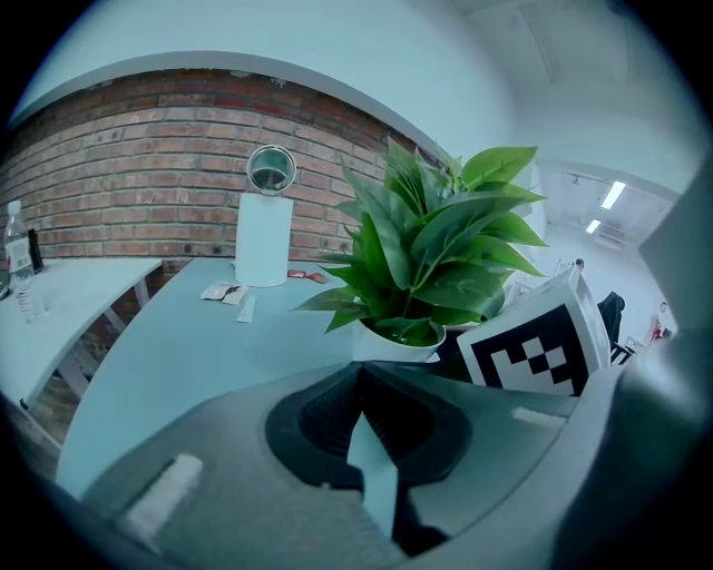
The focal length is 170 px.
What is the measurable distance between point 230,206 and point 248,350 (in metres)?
0.510

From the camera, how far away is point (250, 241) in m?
0.334

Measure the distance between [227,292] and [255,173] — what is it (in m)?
0.317

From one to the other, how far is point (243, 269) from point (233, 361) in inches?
9.87

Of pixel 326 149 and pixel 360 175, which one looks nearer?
pixel 326 149

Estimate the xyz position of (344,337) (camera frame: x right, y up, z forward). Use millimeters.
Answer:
(-22, -93, 272)

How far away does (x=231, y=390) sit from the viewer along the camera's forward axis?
5.38 inches

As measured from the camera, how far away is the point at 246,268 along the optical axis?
35.2cm

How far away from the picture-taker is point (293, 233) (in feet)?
1.953

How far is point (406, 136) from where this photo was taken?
631 millimetres

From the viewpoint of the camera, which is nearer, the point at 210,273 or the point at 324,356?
the point at 324,356

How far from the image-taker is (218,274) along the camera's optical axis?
37.5 centimetres

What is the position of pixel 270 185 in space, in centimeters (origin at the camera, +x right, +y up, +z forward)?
(-24.2, 26.8, 39.6)

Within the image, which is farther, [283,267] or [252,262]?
[283,267]

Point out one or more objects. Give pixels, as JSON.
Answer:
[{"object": "pot", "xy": [396, 341]}]

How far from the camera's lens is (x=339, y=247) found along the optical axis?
2.338 feet

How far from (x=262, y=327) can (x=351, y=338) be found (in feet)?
0.485

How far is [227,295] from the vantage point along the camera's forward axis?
0.963 feet
